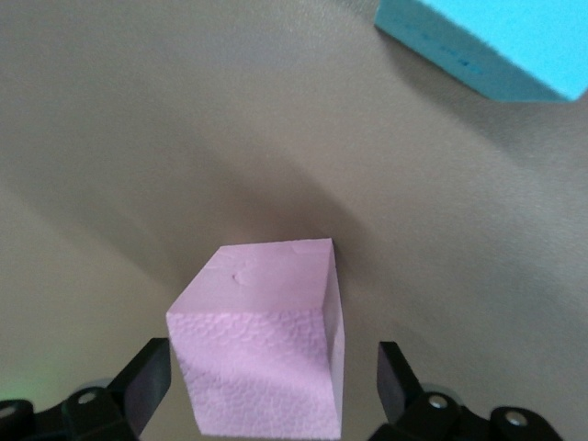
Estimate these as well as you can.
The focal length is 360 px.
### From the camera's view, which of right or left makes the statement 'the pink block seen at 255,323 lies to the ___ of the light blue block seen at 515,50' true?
Left.

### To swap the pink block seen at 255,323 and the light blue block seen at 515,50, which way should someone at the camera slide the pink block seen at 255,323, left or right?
Right.

